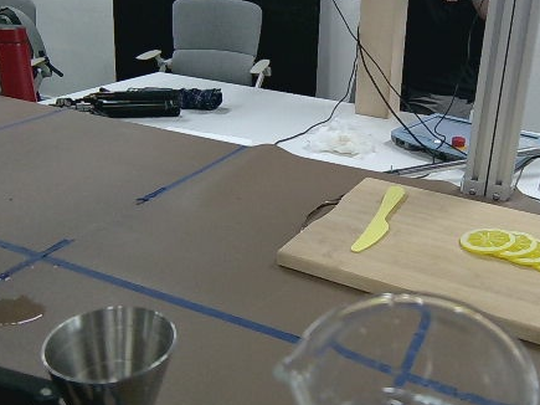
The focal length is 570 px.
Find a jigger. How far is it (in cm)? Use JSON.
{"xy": [107, 355], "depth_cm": 24.3}
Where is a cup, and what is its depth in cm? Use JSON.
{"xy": [405, 383], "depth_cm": 23.7}
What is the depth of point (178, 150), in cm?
91.2
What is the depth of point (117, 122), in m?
1.030
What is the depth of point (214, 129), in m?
1.336
